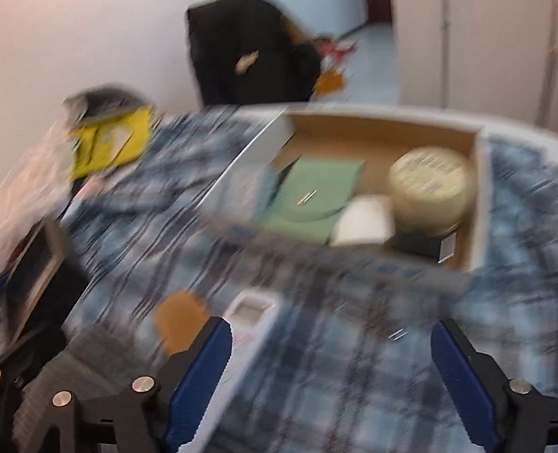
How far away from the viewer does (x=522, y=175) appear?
0.25 m

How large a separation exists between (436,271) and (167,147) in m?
0.44

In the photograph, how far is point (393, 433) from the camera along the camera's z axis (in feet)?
0.51

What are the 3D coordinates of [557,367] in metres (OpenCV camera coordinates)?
(0.191, 0.100, 0.135)

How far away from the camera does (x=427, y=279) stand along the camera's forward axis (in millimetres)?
202

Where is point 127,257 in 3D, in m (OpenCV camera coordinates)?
(-0.183, 0.035, 0.342)

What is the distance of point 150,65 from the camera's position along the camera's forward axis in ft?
5.25

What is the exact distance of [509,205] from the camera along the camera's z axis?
0.24 metres

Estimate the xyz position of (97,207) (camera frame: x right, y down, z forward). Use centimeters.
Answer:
(-25.3, -2.8, 37.8)

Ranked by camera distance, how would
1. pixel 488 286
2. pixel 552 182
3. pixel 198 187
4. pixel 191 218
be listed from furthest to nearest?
1. pixel 198 187
2. pixel 191 218
3. pixel 552 182
4. pixel 488 286

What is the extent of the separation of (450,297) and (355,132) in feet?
0.75

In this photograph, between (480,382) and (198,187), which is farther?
(198,187)

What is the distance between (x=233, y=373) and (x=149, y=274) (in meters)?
0.15

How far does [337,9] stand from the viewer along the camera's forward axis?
292.9 cm

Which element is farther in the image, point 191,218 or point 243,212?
point 191,218

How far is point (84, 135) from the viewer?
549 mm

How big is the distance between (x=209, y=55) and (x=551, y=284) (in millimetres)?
1540

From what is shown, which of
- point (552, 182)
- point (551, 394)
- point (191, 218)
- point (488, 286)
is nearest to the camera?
point (551, 394)

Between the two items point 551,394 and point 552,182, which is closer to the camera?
point 551,394

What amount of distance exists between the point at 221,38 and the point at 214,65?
13.8 centimetres

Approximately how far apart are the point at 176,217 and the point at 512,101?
1.57 meters

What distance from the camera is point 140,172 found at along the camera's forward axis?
434 millimetres

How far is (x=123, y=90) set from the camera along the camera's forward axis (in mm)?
600
